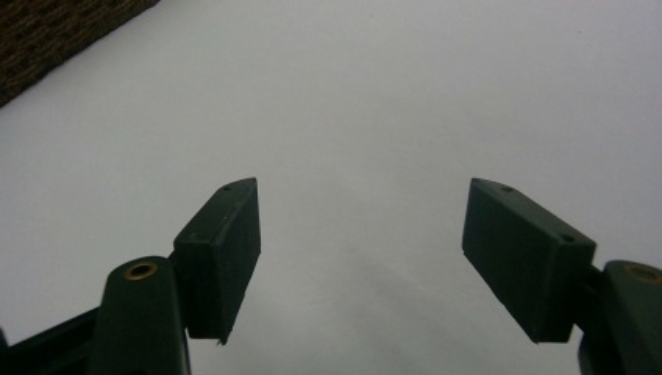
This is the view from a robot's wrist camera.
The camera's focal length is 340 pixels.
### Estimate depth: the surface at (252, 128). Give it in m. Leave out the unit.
0.22

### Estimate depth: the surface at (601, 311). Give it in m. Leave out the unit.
0.06

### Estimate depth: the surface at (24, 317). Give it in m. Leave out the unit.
0.19

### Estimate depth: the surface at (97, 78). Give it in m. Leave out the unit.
0.28

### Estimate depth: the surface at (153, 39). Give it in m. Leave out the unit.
0.30

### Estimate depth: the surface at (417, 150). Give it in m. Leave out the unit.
0.19

